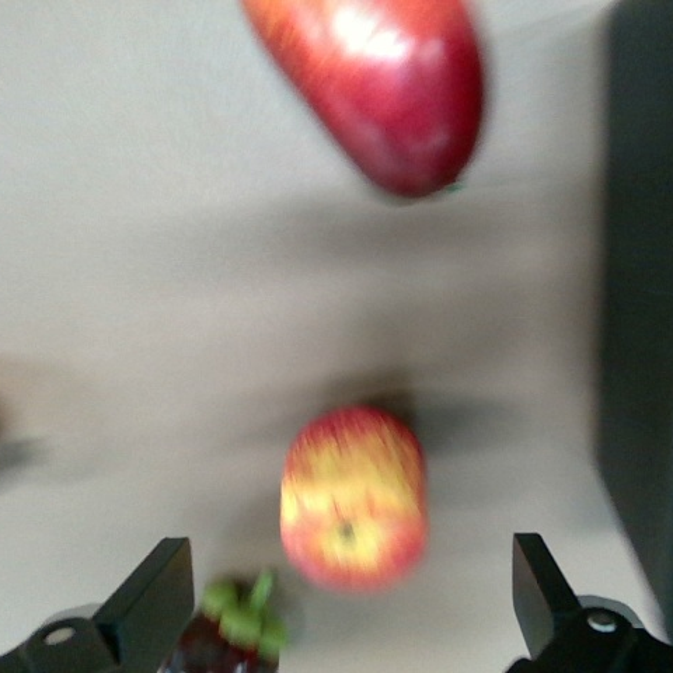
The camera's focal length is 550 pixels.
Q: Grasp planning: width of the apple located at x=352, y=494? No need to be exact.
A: 6 cm
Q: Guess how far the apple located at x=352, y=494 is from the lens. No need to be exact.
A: 22 cm
